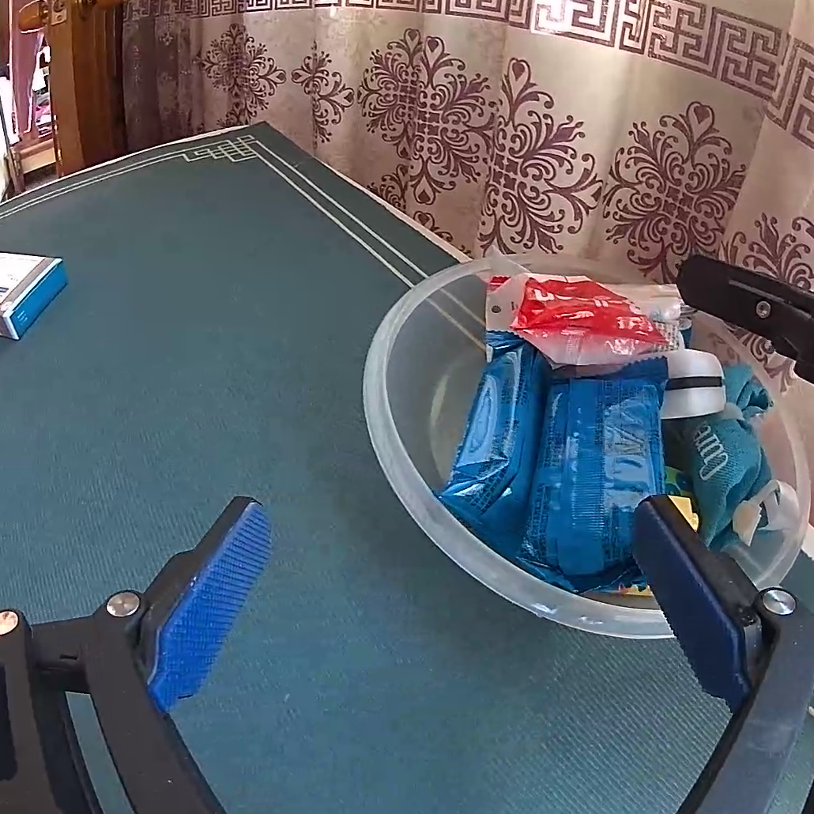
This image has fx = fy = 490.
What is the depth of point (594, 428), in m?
0.175
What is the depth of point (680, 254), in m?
0.316
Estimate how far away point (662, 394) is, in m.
0.186
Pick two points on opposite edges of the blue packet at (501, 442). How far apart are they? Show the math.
Physical size ≈ 2.8 cm
Edges: (466, 431), (537, 453)
Size in pixels = sqrt((537 - 466)^2 + (453 - 431)^2) = 74 px
